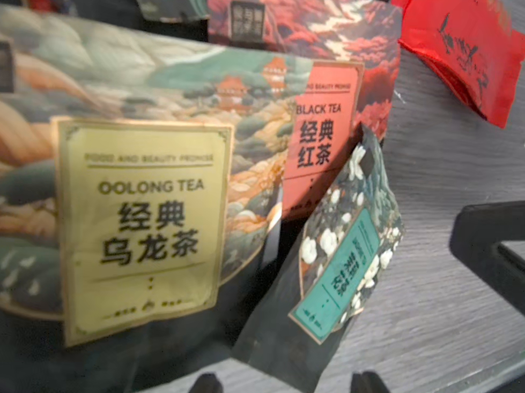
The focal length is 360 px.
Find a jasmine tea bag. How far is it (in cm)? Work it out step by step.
Position in the image: (337, 261)
Edges: (270, 375), (386, 177)
Size in pixels = √((386 − 270)² + (375 − 177)²) = 229 px
Real size ≈ 8.2 cm
Distance = focal length × real size / size in pixels = 360 × 8.2 / 229 = 12.9 cm
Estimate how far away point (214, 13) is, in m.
0.088
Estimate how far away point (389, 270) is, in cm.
18.5
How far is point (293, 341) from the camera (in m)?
0.123
